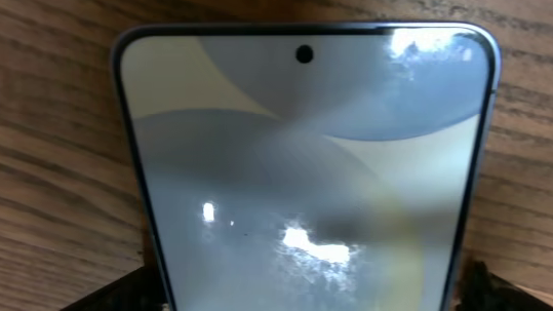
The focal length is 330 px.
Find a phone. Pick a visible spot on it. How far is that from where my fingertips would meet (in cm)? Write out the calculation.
Where the fingertips would meet: pixel (314, 285), depth: about 9.5 cm
Phone: pixel (307, 126), depth: about 6.9 cm
Ahead = object depth - fingertip depth = 6.9 - 9.5 = -2.6 cm
Right of the fingertips: about -0.1 cm
Down from the fingertips: about -4.2 cm
Distance = sqrt(ahead^2 + right^2 + down^2) = sqrt((-2.6)^2 + (-0.1)^2 + (-4.2)^2) = 4.9 cm
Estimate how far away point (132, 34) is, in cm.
6.3
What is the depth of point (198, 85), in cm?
6.6
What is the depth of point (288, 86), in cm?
6.6
